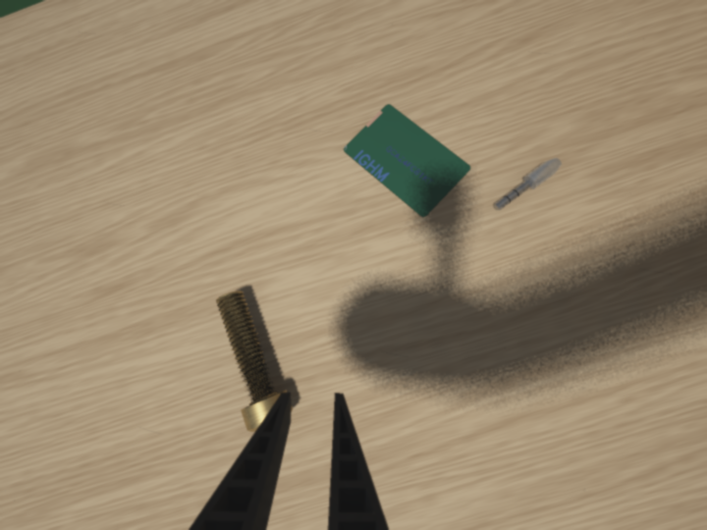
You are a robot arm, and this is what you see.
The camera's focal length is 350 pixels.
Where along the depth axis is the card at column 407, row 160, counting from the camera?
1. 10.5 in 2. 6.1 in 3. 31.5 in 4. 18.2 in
1
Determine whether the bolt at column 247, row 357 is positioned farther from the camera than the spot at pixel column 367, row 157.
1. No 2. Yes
1
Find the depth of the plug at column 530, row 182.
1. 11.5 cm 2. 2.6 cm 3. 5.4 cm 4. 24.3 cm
4
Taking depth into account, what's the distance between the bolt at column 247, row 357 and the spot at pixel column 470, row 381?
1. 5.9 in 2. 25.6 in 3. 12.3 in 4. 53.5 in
1
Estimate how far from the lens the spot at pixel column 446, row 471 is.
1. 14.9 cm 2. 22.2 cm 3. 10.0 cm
2
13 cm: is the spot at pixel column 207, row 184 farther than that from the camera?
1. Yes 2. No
1
